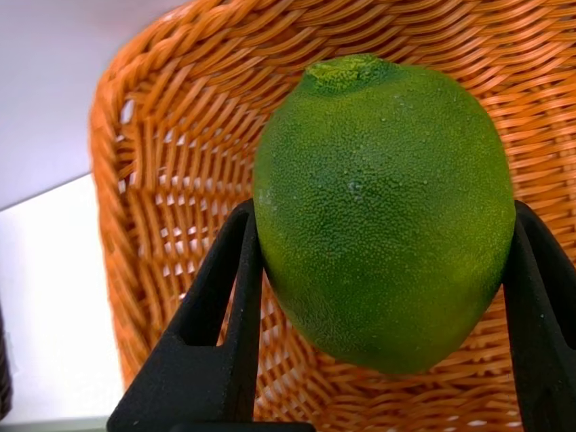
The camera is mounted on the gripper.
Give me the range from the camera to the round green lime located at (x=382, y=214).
8.8 centimeters.

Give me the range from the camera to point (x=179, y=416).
7.1 centimeters.

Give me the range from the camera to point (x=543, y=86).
16.4 centimeters.

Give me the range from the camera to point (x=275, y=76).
17.9 centimeters.

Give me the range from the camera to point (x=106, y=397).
29.6 centimeters.

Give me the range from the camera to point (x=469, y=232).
9.0 centimeters.

